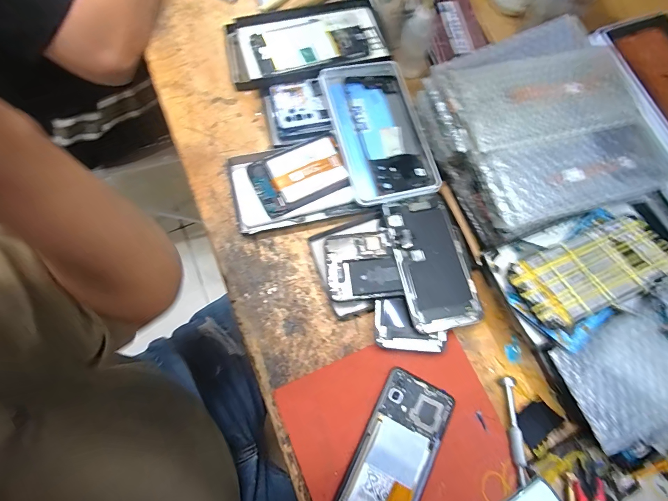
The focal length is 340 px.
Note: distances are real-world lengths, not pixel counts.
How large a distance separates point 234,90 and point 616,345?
50.9 cm

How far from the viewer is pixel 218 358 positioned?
1.692 ft

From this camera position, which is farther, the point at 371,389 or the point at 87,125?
the point at 87,125

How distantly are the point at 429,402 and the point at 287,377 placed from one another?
14.7 cm

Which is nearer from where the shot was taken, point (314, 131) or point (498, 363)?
point (498, 363)

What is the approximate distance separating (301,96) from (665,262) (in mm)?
424

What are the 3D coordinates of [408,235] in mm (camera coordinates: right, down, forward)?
(81, -16, 368)

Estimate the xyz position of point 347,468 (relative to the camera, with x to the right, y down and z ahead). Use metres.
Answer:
(0.013, 0.209, 0.323)

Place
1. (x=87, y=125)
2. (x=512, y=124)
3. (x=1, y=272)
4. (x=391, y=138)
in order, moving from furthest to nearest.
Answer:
(x=87, y=125), (x=391, y=138), (x=512, y=124), (x=1, y=272)

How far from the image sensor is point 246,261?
0.381 metres

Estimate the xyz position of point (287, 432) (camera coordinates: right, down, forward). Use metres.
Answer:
(-0.047, 0.181, 0.336)

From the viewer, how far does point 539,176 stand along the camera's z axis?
1.011ft

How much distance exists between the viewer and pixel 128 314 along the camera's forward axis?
28.7 cm

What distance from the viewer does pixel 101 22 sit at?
0.379 meters

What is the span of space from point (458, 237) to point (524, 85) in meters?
0.160

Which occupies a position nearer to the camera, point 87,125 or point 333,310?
point 333,310

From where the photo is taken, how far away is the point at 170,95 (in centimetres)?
43.1

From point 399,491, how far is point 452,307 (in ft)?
0.592

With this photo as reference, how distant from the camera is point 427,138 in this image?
0.406m

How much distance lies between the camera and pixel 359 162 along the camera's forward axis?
15.52 inches

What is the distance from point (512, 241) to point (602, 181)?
9.2 centimetres

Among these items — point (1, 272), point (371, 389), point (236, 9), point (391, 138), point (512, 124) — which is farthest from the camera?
point (236, 9)

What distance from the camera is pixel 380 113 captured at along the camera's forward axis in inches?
16.38
